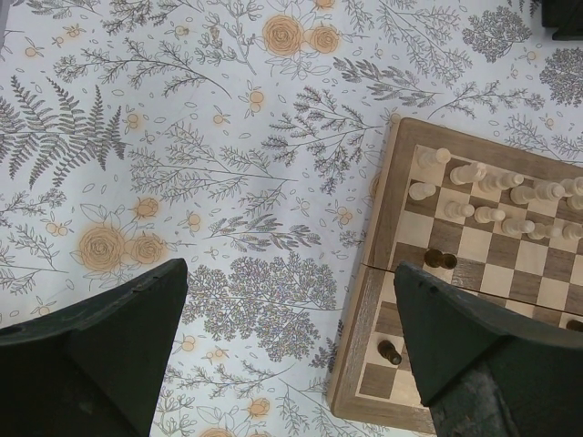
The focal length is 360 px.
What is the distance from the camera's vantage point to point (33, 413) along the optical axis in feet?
0.21

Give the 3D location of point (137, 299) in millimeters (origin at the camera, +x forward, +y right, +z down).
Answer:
(101, -45, 22)

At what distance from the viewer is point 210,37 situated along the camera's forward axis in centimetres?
33.5

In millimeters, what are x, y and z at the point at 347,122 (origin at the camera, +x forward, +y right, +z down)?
(350, 54, -98)

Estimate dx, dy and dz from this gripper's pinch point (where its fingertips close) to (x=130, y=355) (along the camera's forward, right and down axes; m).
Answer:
(-0.051, -0.043, 0.018)

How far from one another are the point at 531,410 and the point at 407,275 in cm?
6.8

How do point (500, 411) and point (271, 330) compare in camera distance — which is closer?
point (500, 411)

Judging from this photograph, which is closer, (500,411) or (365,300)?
(500,411)

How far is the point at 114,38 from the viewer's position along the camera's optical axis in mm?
326

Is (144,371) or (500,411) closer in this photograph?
(500,411)

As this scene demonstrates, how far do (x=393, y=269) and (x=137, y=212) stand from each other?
0.804ft

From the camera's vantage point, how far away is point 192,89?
334mm

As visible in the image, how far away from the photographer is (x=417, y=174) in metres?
0.33

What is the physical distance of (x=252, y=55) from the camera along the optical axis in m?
0.34

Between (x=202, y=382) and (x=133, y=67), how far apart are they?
305mm

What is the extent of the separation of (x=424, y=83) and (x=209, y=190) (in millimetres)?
240

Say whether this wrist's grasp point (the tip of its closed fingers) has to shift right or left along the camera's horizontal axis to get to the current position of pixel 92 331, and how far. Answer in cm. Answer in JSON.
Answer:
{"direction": "left", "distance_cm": 4.3}

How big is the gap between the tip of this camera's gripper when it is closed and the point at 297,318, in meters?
0.21

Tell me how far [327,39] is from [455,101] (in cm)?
14.5

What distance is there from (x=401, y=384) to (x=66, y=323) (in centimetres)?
32.5

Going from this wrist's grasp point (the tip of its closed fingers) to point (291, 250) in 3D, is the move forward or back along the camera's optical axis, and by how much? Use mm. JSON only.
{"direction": "forward", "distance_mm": 197}

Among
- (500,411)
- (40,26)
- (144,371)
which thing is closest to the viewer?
(500,411)

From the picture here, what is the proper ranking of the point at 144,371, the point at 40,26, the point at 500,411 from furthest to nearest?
the point at 40,26 → the point at 144,371 → the point at 500,411

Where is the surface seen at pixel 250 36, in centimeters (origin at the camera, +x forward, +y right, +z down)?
(33.9, -4.0, -17.8)

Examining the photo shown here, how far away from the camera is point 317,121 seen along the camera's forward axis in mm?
347

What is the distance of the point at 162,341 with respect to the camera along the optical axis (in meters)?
0.12

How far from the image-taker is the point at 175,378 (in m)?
0.34
